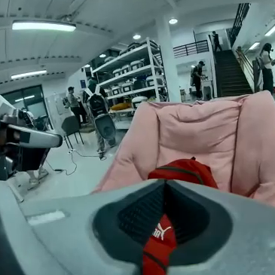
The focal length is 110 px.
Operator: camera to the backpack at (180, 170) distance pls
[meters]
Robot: 0.322
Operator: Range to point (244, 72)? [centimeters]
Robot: 287.0
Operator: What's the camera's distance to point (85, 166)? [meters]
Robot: 2.041
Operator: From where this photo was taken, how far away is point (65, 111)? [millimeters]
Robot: 5060
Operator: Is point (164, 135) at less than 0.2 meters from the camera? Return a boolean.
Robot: false
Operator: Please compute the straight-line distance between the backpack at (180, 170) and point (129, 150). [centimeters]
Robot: 27.5
